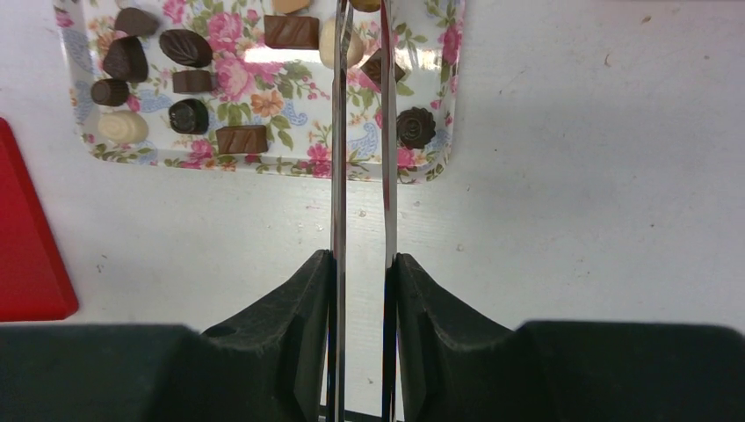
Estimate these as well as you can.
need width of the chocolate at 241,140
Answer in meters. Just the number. 0.020
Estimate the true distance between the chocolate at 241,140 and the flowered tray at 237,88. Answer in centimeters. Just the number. 4.0
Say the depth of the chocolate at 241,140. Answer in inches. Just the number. 11.0
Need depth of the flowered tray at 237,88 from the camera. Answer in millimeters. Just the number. 283
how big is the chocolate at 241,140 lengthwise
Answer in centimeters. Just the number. 3.5
